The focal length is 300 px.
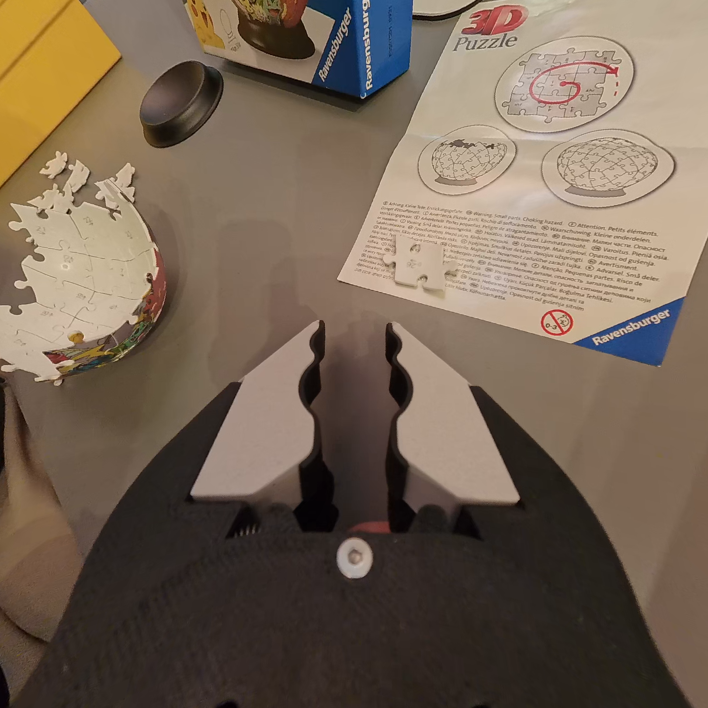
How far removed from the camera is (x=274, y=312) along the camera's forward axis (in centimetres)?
18.2

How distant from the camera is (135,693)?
0.037 meters

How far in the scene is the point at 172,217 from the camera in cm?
23.9

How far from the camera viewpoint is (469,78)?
182 mm

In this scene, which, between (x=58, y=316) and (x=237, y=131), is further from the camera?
(x=237, y=131)

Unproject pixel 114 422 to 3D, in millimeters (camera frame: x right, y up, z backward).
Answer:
(-160, -46, -199)

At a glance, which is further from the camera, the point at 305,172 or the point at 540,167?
the point at 305,172

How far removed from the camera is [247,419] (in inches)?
3.17

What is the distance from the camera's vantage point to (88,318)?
21.3cm

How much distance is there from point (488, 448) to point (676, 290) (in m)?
0.119

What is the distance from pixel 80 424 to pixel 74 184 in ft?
0.821

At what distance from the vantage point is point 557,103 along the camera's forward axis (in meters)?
0.159

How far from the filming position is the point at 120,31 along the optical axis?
1.204 feet

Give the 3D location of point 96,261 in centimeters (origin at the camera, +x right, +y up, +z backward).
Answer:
(-18.7, 6.7, -21.6)

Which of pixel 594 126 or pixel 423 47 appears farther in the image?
pixel 423 47

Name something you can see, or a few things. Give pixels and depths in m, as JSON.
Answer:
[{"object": "half-built puzzle ball", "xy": [80, 275], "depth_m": 0.215}, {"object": "instruction sheet", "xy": [536, 184], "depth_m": 0.151}, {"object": "blue puzzle box", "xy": [306, 38], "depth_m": 0.185}, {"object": "black round stand", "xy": [180, 103], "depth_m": 0.255}]

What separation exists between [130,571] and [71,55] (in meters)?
0.521

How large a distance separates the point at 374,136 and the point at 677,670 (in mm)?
277
